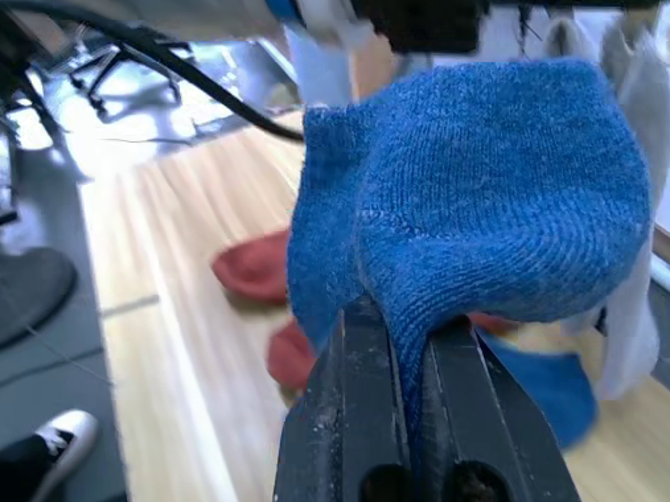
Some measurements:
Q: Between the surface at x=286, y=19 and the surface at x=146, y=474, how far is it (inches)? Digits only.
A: 10.1
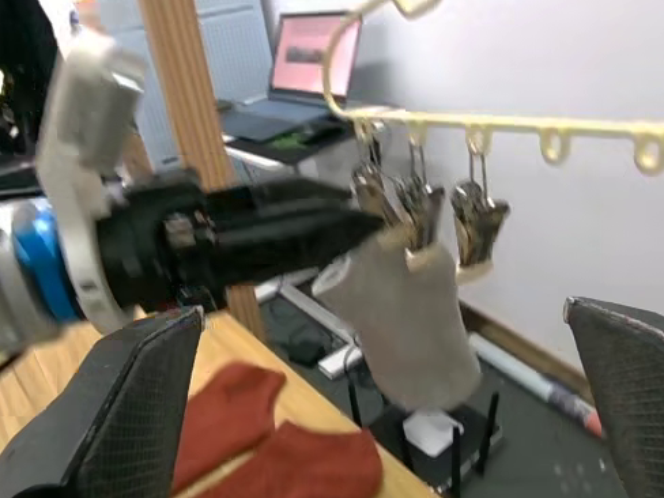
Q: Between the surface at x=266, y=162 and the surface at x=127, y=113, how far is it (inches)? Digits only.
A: 37.5
